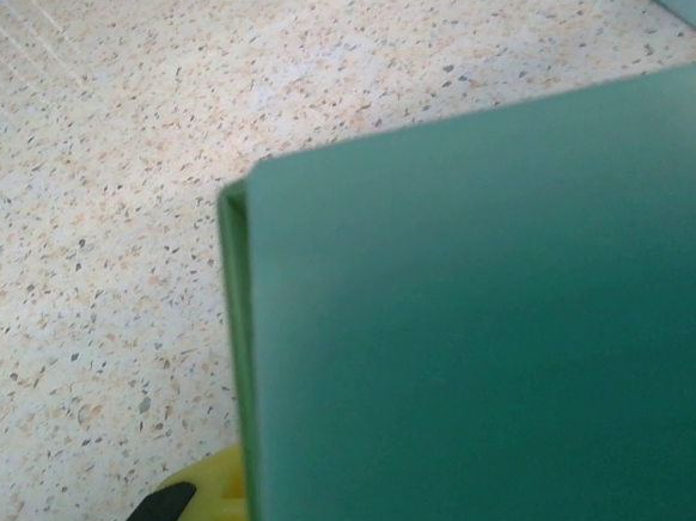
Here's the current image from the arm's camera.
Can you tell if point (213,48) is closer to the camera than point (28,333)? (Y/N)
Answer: N
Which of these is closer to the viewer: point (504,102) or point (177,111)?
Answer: point (504,102)
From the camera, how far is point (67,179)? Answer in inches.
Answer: 8.7 in
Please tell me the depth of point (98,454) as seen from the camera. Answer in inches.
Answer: 5.8 in
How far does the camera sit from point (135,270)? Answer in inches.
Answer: 7.2 in
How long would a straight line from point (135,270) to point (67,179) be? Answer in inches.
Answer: 3.0 in
